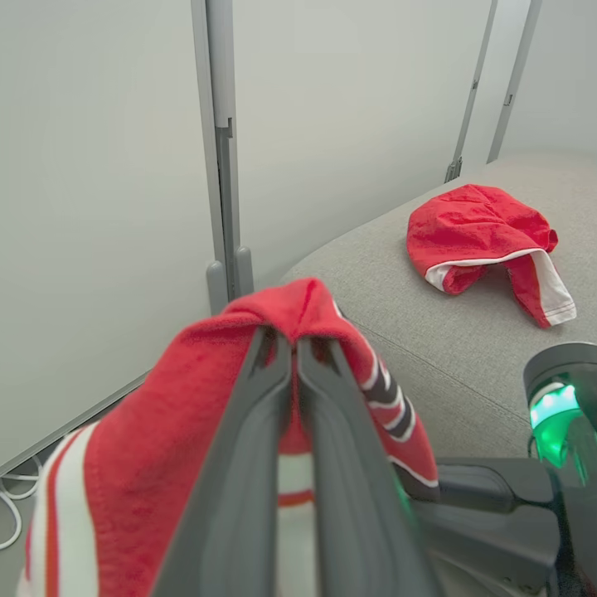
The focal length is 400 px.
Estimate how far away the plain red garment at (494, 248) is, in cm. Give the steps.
Physical size ≈ 20.1 cm
Opposite edges: (410, 218), (555, 270)
Size in the image = √((555 − 410)² + (270 − 218)²) = 154 px
Distance = focal length × physical size ÷ size in the image = 400 × 20.1 ÷ 154 = 52.2 cm
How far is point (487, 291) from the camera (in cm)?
51.0
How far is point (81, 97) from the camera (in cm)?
50.2
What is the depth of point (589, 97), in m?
1.139
